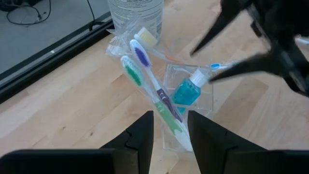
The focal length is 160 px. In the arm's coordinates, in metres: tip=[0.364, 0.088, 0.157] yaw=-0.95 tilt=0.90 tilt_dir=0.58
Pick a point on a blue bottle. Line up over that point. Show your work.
Blue bottle: at (186, 93)
Spot straight below the gripper: (156, 154)
Error right in the image ≈ 0.043 m
Error up in the image ≈ 0.081 m
Image right, in the arm's axes = (cos(yaw), sin(yaw)) = (cos(-0.95), sin(-0.95)) = (0.582, -0.813)
Image up, in the arm's axes = (-sin(yaw), cos(yaw)) = (0.813, 0.582)
Move = error right · image right + error up · image up = 0.043 · (0.582, -0.813) + 0.081 · (0.813, 0.582) = (0.091, 0.012) m
New position = tip + move = (0.364, 0.088) + (0.091, 0.012) = (0.455, 0.100) m
Distance to move = √(0.091² + 0.012²) = 0.092 m
Lined up before moving (within 0.02 m)? 0.092 ≥ 0.02, so no
